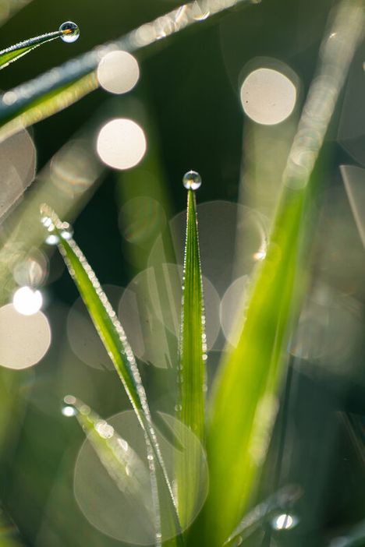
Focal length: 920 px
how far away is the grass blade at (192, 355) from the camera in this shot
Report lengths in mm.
About 104mm
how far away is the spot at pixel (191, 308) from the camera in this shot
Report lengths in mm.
About 105mm
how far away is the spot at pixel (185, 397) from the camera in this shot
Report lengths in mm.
About 104mm
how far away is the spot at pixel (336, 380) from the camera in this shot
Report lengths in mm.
About 152mm
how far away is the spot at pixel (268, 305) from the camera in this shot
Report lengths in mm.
About 105mm
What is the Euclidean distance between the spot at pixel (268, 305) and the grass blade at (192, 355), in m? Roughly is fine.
About 0.01m
